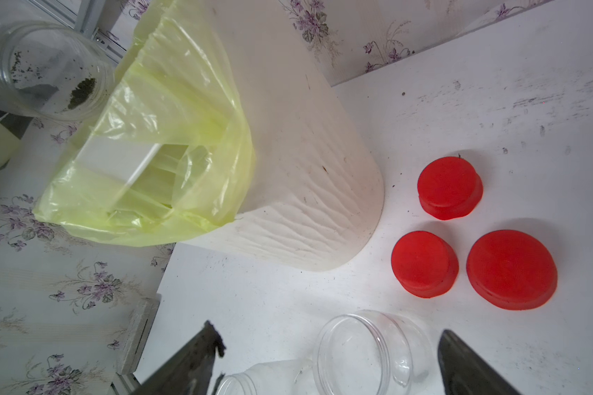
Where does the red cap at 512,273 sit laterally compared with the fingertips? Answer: right by 17.0cm
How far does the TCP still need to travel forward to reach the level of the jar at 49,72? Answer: around 17.3cm
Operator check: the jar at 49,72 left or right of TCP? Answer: left
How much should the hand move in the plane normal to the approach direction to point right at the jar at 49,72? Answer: left by 24.6cm, up by 9.6cm
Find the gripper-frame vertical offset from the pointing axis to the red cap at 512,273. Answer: down by 5.8cm
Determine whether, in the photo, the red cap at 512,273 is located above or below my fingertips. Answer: above
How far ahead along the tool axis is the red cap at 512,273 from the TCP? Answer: around 10.7cm
